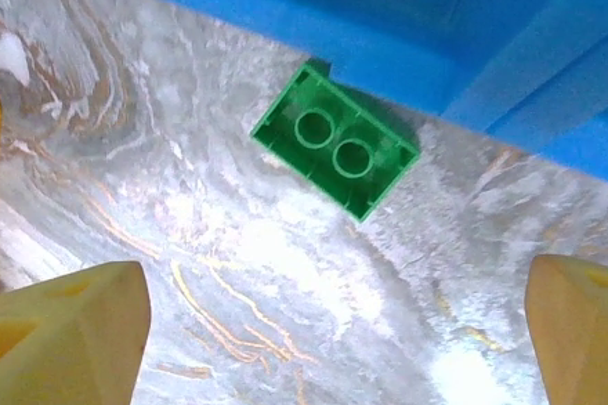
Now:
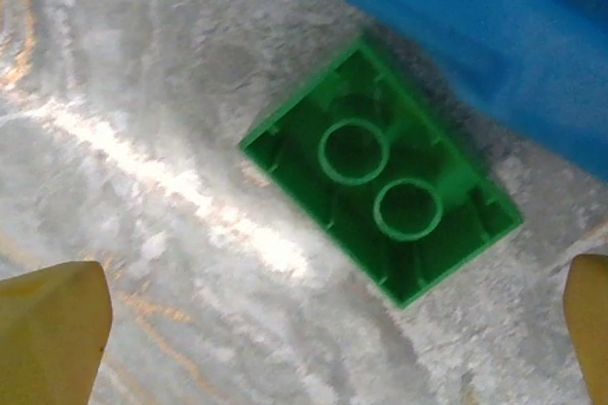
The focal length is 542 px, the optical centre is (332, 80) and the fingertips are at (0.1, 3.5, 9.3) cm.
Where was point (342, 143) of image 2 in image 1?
[311, 126]
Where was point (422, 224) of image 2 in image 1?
[363, 166]
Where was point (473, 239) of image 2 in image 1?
[396, 171]
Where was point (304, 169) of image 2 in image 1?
[291, 145]
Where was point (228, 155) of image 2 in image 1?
[252, 151]
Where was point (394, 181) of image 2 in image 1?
[341, 142]
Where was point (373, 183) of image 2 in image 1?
[330, 145]
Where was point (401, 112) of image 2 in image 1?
[337, 100]
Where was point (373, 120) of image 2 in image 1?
[322, 108]
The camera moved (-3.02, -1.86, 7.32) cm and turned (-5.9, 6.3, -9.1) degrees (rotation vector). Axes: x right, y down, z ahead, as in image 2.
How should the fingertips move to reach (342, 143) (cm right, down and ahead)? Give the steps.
Match in image 1: (311, 126)
Lens distortion: small
With the camera's turn undone = (311, 126) rotated by (5.9, -6.3, 9.1) degrees = (249, 62)
Shift in x = 249 − 342 = -93 px
Pixels from centre = 249 − 332 = -83 px
Depth = (focal length × move right − pixels from centre × move ahead) ÷ shift = (542 × (-3.02) − (-83) × 7.32) ÷ (-93) = (-1636.84 − (-607.56)) ÷ (-93) = -1029.28 ÷ (-93) = 11.1 cm
Right of the camera = (x − centre x) × depth ÷ focal length = (342 − 332) × 11.1 ÷ 542 = 0.2 cm
Down from the camera = (y − centre y) × depth ÷ focal length = (143 − 80) × 11.1 ÷ 542 = 1.3 cm
Offset = (right, down, depth) − fingertips = (0.2, 1.3, 11.1) − (0.1, 3.5, 9.3) = (0.1, -2.2, 1.8) cm
Between the fingers? no
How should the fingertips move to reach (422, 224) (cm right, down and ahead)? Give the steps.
Match in image 1: (363, 166)
Lens distortion: small
With the camera's turn undone = (363, 166) rotated by (5.9, -6.3, 9.1) degrees = (294, 109)
Shift in x = 294 − 422 = -128 px
Pixels from centre = 294 − 332 = -38 px
Depth = (focal length × move right − pixels from centre × move ahead) ÷ shift = (542 × (-3.02) − (-38) × 7.32) ÷ (-128) = (-1636.84 − (-278.16)) ÷ (-128) = -1358.68 ÷ (-128) = 10.6 cm
Right of the camera = (x − centre x) × depth ÷ focal length = (422 − 332) × 10.6 ÷ 542 = 1.8 cm
Down from the camera = (y − centre y) × depth ÷ focal length = (224 − 80) × 10.6 ÷ 542 = 2.8 cm
Offset = (right, down, depth) − fingertips = (1.8, 2.8, 10.6) − (0.1, 3.5, 9.3) = (1.7, -0.7, 1.3) cm
Between the fingers? maybe
